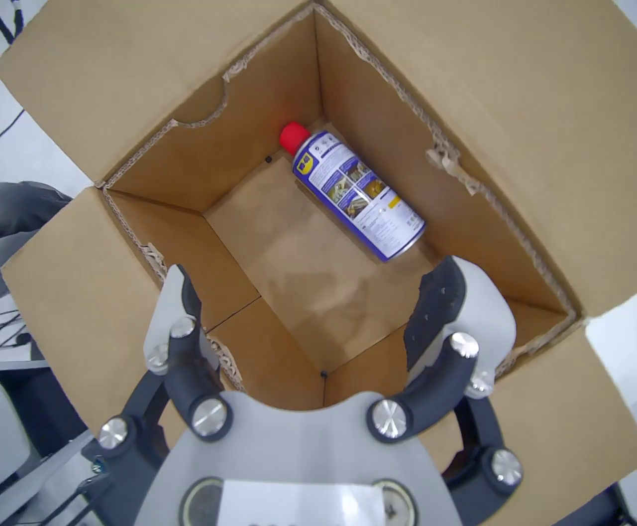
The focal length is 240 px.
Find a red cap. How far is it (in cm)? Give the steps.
Location: (294, 138)
Endpoints: (284, 147), (301, 125)
Size in the image = √((301 - 284)² + (147 - 125)²) = 28 px
Real size ≈ 3.3 cm
Depth = focal length × real size / size in the image = 240 × 3.3 / 28 = 28.3 cm
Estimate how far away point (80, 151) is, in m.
0.178
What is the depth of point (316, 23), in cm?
17.9
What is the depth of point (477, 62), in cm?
14.5
